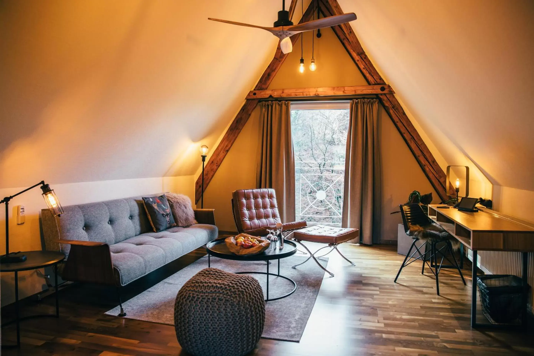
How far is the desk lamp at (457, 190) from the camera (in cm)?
413.3
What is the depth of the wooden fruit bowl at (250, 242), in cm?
313.1
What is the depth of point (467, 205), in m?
3.566
